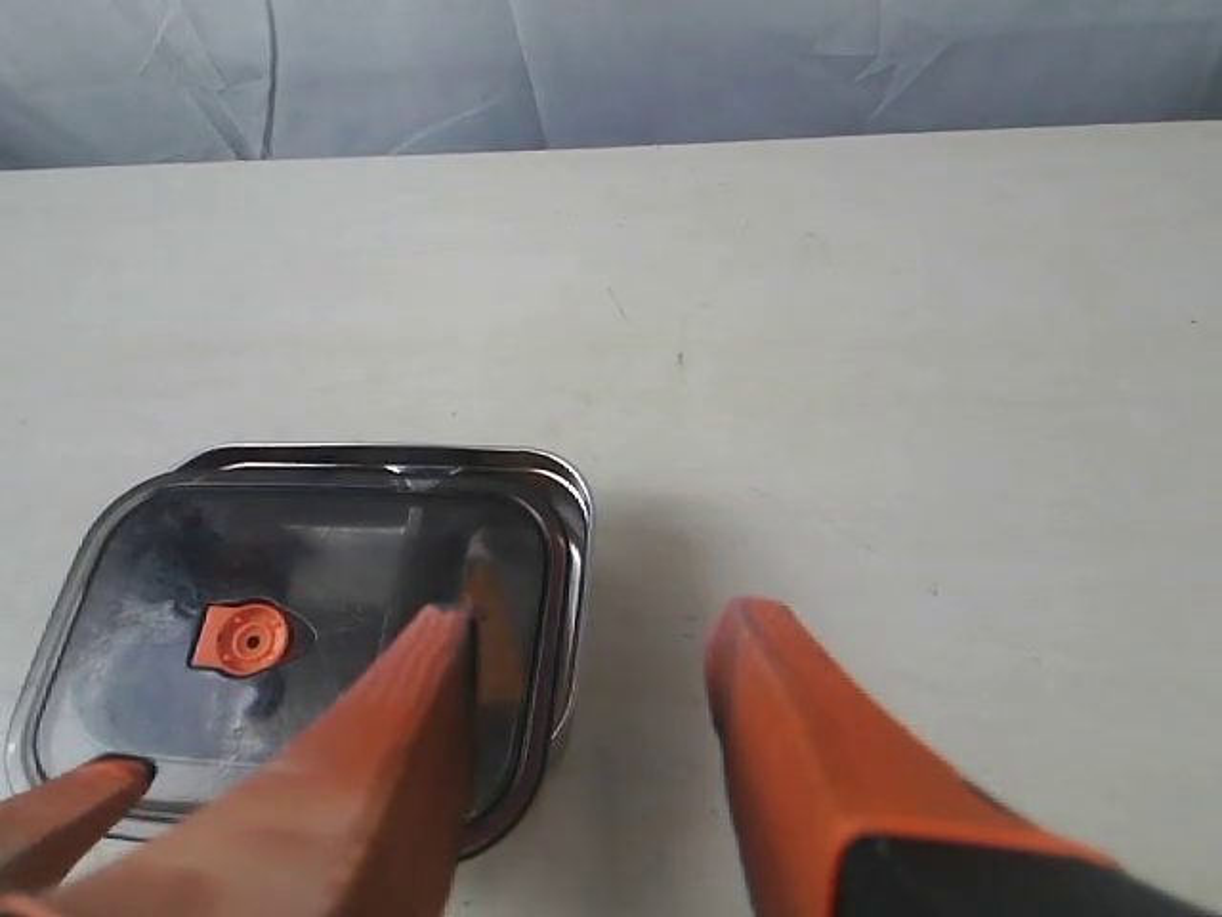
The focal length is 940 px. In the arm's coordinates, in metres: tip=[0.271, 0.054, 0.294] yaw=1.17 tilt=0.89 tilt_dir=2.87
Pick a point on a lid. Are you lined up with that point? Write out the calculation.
Lid: pixel (235, 591)
Going straight down, the gripper lands at: (709, 881)
Error right in the image ≈ -0.197 m
Error up in the image ≈ 0.108 m
Image right, in the arm's axes = (cos(yaw), sin(yaw)) = (cos(1.17), sin(1.17)) = (0.390, 0.921)
Image up, in the arm's axes = (-sin(yaw), cos(yaw)) = (-0.921, 0.390)
Move = error right · image right + error up · image up = -0.197 · (0.390, 0.921) + 0.108 · (-0.921, 0.390) = (-0.176, -0.139) m
Goal = tip + move = (0.271, 0.054) + (-0.176, -0.139) = (0.095, -0.085) m
Distance to move = √((-0.176)² + (-0.139)²) = 0.224 m
Lined up (within 0.02 m)? 0.224 ≥ 0.02, so no
